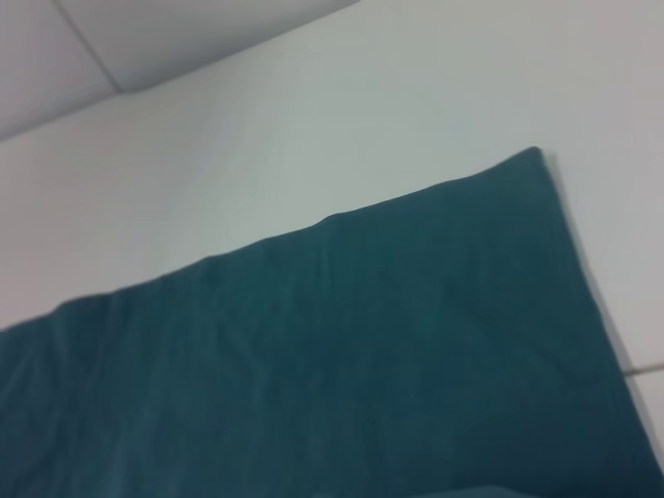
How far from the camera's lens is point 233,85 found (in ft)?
2.543

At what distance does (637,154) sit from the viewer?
1.341ft

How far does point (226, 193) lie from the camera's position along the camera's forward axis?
0.591 m

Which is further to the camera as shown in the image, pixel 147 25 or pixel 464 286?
pixel 147 25

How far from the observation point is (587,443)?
28.8 cm

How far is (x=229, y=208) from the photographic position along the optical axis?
0.568m

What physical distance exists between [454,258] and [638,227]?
0.107m

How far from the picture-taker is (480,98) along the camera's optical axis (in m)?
0.529

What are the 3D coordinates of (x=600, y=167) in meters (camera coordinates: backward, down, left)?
(-0.414, -0.055, -0.172)

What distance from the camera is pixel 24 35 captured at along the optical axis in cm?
83.5

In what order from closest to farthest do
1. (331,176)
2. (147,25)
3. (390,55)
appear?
1. (331,176)
2. (390,55)
3. (147,25)

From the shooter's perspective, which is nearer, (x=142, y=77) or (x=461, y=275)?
(x=461, y=275)

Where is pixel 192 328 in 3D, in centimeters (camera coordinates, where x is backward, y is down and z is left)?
(-46.4, 5.6, 10.7)

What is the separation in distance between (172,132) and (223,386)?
42.3 centimetres

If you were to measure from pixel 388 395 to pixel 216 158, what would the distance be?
38.1 centimetres

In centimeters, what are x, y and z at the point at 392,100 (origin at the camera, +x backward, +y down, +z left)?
(-58.7, -14.2, -5.1)

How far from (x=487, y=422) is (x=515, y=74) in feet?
1.077

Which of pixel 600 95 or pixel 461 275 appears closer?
pixel 461 275

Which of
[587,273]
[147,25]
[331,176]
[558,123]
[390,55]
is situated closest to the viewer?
[587,273]

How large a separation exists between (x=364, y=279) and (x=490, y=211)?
9.6 centimetres

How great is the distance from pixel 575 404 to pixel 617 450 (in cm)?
3.0

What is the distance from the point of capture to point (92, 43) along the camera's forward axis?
2.781 ft

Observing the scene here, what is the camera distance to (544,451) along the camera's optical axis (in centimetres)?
29.4
